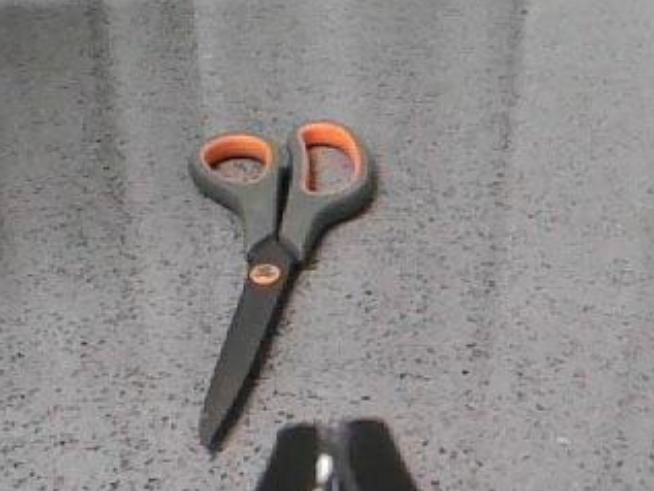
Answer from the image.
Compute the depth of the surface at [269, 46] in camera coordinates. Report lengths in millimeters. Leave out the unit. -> 565
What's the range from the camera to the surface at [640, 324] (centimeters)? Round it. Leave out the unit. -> 35
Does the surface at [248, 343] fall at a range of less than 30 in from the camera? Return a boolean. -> True
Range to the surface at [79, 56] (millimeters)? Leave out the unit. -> 553
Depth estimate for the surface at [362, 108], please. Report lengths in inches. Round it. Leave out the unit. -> 20
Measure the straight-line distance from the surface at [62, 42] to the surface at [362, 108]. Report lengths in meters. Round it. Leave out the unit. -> 0.19
